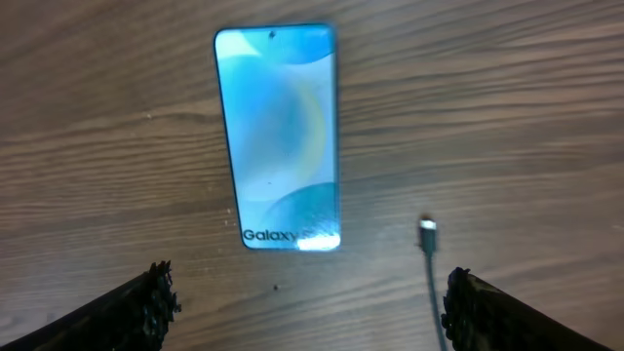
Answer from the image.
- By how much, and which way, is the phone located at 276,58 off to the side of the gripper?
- Left: 0.8 inches.
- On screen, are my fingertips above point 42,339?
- Yes.
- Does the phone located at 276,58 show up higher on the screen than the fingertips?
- Yes.
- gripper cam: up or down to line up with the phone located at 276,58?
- Up.
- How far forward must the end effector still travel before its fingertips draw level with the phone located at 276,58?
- 5.2 inches.
